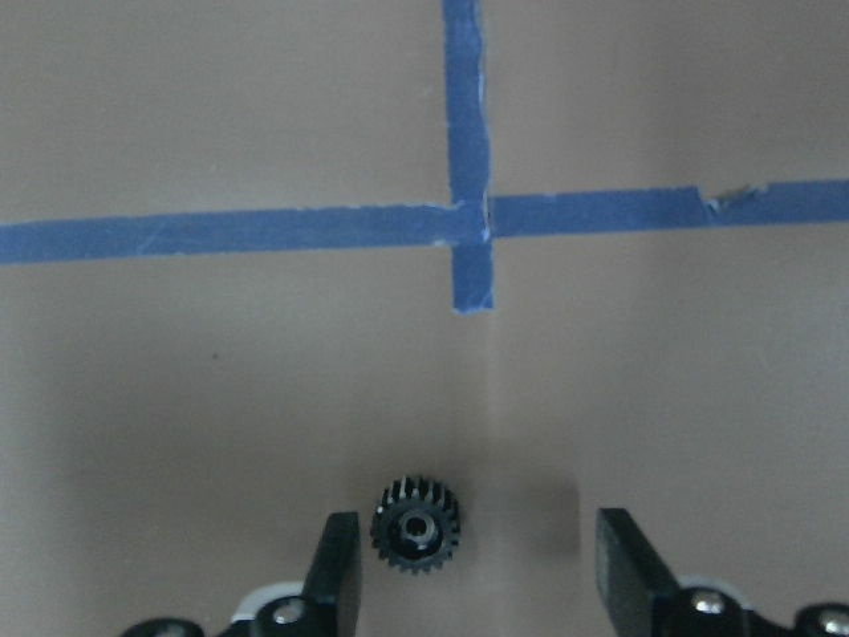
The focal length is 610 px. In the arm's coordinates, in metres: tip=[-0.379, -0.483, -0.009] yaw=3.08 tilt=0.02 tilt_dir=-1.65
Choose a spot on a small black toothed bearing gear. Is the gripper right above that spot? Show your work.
Small black toothed bearing gear: pixel (414, 527)
Going straight down, the gripper lands at: (475, 541)
Gap right in the image ≈ -0.016 m
Gap up in the image ≈ 0.008 m
Image right, in the arm's axes = (cos(yaw), sin(yaw)) = (cos(3.08), sin(3.08)) = (-0.998, 0.062)
Image up, in the arm's axes = (-sin(yaw), cos(yaw)) = (-0.062, -0.998)
Move = gap right × image right + gap up × image up = -0.016 × (-0.998, 0.062) + 0.008 × (-0.062, -0.998) = (0.015, -0.009) m
Target = tip + move = (-0.379, -0.483) + (0.015, -0.009) = (-0.364, -0.492) m
Distance to move = √(0.015² + (-0.009)²) = 0.017 m
Lined up (within 0.02 m)? 0.017 < 0.02, so yes
